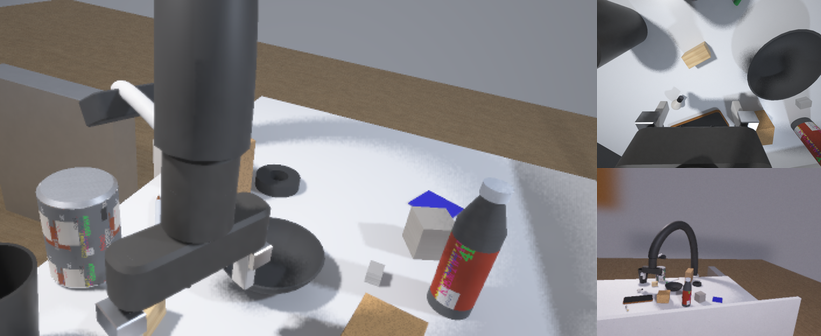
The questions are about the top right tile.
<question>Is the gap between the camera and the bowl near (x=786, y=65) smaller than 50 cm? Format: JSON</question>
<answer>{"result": true}</answer>
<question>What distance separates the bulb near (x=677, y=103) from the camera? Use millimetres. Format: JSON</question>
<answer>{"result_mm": 234}</answer>
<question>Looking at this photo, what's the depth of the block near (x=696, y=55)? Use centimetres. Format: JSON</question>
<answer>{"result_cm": 16.6}</answer>
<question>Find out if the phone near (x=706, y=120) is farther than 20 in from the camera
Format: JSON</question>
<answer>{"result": false}</answer>
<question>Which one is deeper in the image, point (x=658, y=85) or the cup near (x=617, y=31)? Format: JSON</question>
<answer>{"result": "point (x=658, y=85)"}</answer>
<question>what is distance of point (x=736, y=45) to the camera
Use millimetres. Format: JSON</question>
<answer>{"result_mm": 188}</answer>
